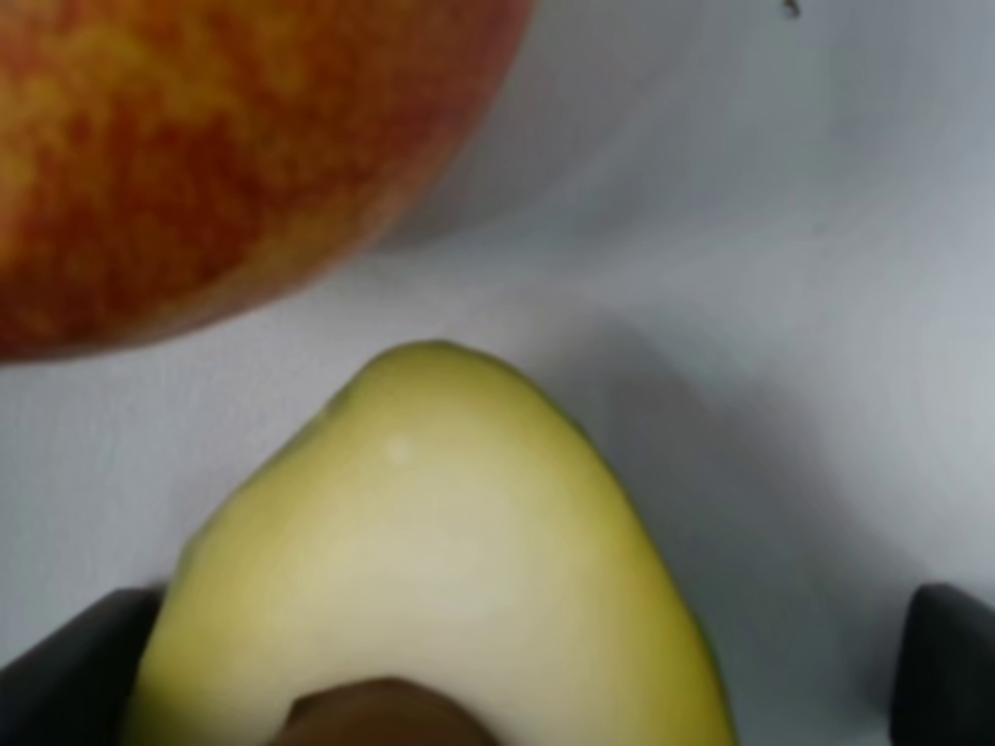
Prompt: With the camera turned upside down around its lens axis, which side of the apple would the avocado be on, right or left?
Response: left

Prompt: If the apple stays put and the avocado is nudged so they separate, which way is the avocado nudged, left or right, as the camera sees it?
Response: right

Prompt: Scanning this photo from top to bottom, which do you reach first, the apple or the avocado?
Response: the apple

